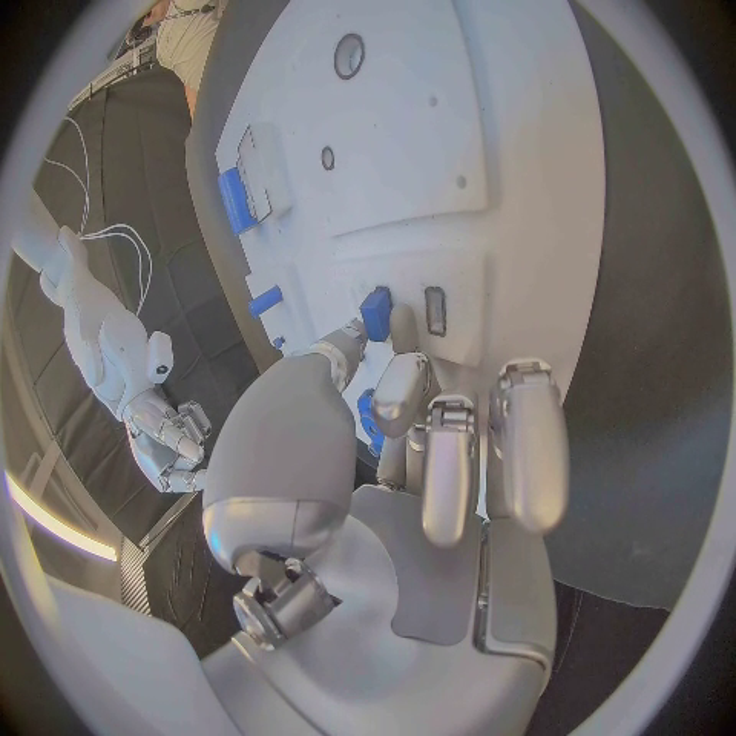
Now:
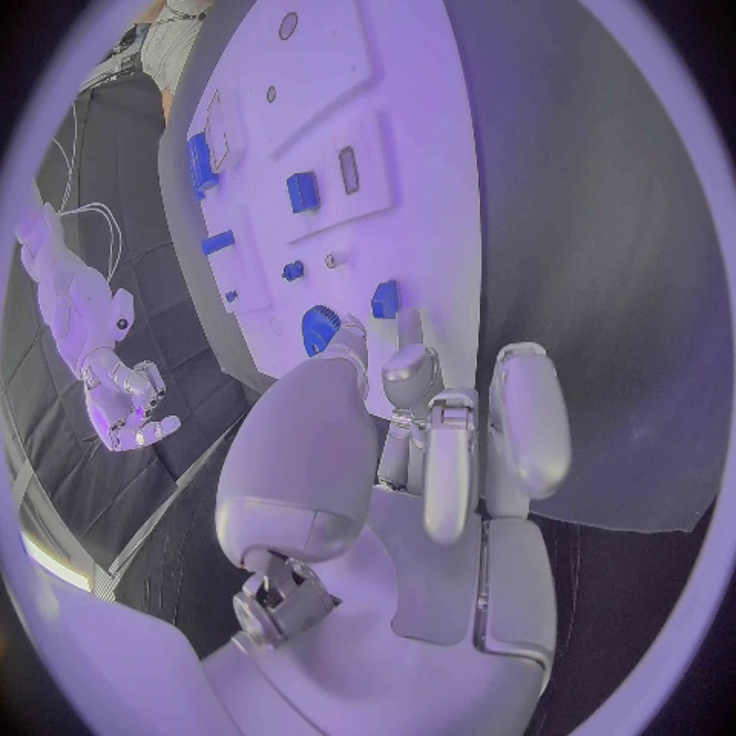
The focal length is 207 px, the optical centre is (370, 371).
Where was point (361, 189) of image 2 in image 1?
[447, 336]
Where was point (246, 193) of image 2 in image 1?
[295, 255]
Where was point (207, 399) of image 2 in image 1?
[241, 388]
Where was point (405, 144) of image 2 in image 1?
[507, 308]
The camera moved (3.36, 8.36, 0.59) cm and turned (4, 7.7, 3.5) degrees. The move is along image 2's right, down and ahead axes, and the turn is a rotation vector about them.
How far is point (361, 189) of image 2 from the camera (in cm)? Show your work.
In image 1: (447, 336)
Lens distortion: too large to triangulate
Depth ~ 11.3 cm
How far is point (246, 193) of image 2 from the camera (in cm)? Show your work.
In image 1: (295, 255)
Lens distortion: too large to triangulate
Depth ~ 17.3 cm
